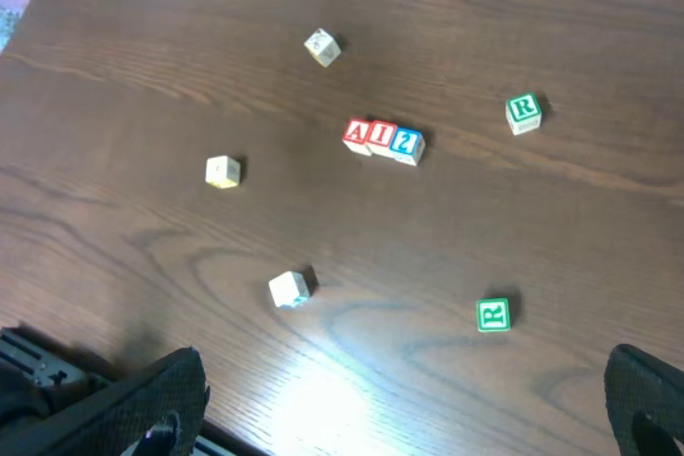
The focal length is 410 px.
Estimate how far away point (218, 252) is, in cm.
52.9
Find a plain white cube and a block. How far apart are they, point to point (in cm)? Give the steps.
Plain white cube: at (288, 285), depth ≈ 45.9 cm
Block: at (522, 108), depth ≈ 44.1 cm
Difference in the image plane ≈ 31.9 cm
Depth difference = 45.9 - 44.1 = 1.8 cm
Total distance = √(difference in the image plane² + depth difference²) = √(31.9² + 1.8²) = 32.0 cm
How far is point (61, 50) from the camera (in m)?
0.711
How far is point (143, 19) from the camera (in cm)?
67.7
